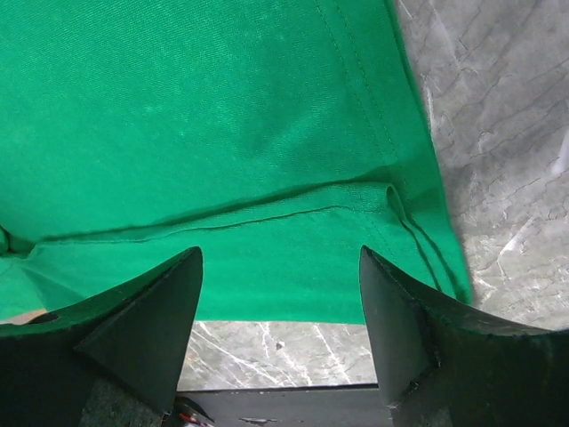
Does point (507, 197) lie farther from the camera than point (31, 35)?
1: Yes
2: No
2
Report the point-to-point distance between point (398, 58) and point (382, 84).
1.1 cm
Is point (296, 290) less than 10 cm from the camera?
1: No
2: Yes
1
From the camera, how far is point (296, 54)?
1: 26.4 cm
2: 6.3 cm
3: 12.9 cm
3
Tell me the distance between the camera and point (398, 58).
1: 45.2 cm
2: 23.0 cm
3: 11.7 cm
4: 6.0 cm
3
How much distance separates the camera from point (307, 22)?
1: 25.6 cm
2: 2.6 cm
3: 5.6 cm
4: 12.0 cm
4
